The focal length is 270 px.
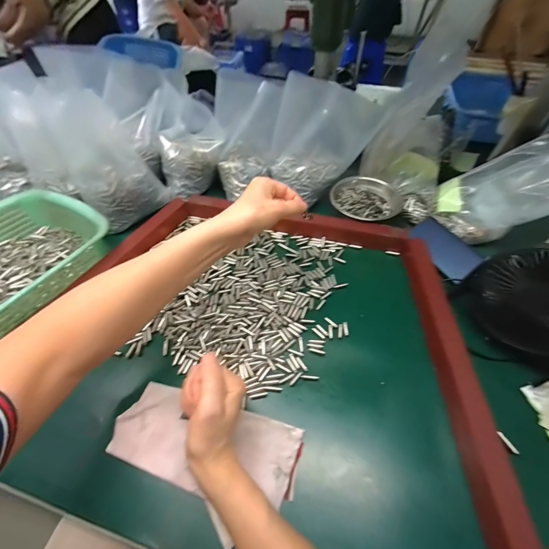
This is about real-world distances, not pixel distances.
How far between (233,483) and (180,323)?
0.694ft

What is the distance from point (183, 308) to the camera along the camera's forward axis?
398 millimetres

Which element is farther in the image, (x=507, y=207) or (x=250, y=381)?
(x=507, y=207)

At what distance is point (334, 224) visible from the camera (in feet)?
1.567

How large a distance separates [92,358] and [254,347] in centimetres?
18.2

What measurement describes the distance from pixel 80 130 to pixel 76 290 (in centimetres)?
37.2

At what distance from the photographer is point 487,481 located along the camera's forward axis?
0.808 feet

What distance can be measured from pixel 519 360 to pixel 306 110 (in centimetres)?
46.3

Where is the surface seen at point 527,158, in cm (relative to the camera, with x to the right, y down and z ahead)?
(38.9, -17.8, 41.7)

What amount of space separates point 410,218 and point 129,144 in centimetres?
55.8

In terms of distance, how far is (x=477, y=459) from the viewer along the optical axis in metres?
0.260

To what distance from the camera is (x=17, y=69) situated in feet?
1.499

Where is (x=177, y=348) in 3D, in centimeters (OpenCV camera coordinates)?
(-12.9, 9.9, 36.2)

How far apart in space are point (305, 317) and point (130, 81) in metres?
0.558

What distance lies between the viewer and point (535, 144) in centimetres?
40.8

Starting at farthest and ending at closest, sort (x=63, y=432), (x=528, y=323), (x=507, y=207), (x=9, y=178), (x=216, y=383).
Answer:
(x=9, y=178) > (x=507, y=207) > (x=528, y=323) > (x=63, y=432) > (x=216, y=383)

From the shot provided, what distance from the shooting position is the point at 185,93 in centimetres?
47.2

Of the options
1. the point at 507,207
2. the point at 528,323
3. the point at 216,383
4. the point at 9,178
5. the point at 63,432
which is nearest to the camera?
the point at 216,383

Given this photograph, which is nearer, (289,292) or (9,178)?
(289,292)

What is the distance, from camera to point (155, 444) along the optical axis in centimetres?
29.6

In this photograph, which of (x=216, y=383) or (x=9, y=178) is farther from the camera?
(x=9, y=178)

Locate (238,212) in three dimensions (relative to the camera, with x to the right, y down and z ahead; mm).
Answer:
(-39, -67, 294)

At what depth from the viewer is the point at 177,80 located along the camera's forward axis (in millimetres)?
468
